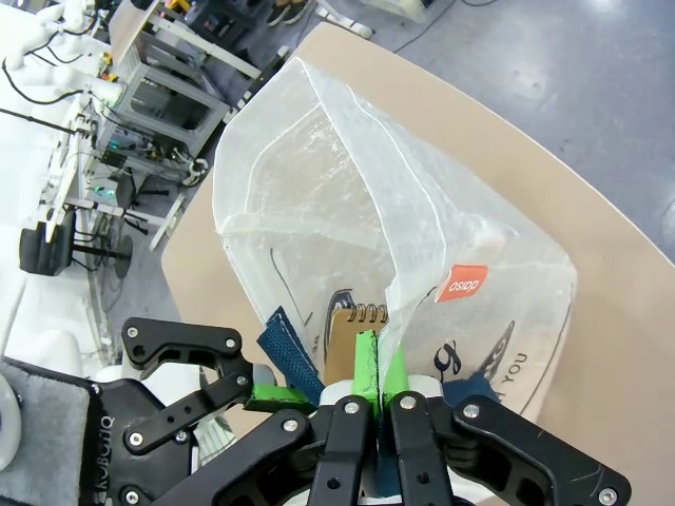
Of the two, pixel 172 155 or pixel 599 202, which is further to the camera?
pixel 172 155

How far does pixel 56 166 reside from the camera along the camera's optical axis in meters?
2.053

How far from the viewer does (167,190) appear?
102.27 inches

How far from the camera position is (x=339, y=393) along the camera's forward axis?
11.7 centimetres

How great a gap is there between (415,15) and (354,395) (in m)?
1.916

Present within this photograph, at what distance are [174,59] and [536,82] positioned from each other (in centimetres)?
227.0

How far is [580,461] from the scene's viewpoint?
70 millimetres

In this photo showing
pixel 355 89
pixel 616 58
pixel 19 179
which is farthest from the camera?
pixel 19 179

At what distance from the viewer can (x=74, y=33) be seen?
1.783 metres

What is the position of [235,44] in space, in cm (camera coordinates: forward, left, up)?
(250.9, 77.5, 163.7)

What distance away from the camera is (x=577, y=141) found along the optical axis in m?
1.093

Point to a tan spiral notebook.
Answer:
(354,323)

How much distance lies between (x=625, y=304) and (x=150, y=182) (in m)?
3.083

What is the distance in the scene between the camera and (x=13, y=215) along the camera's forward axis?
101.46 inches

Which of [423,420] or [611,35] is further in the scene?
[611,35]

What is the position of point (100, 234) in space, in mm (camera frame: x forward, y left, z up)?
(3396, 2430, 271)

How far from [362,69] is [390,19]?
1493 mm

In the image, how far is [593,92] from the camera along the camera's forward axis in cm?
106.3
